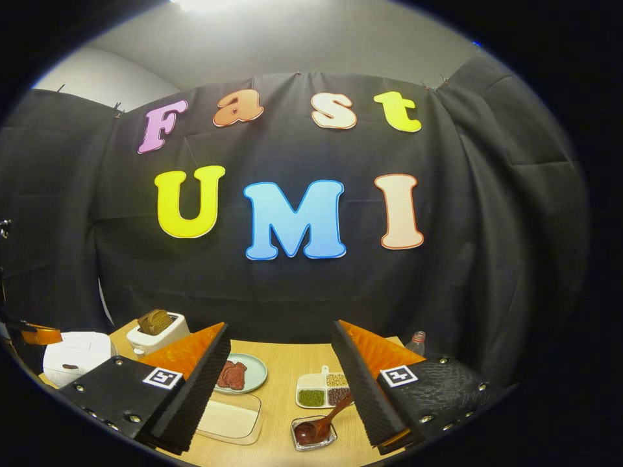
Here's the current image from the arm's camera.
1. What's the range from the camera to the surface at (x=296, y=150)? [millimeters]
710 millimeters from the camera.
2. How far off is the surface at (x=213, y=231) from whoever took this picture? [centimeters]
I'd estimate 68.7 centimeters.
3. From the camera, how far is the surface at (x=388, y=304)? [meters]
About 0.717 meters.
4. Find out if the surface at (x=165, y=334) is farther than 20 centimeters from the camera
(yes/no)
yes
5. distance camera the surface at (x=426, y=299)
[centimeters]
Roughly 70.2 centimeters from the viewpoint.
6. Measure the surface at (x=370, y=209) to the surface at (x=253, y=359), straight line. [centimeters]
Around 69.0 centimeters, point to point.
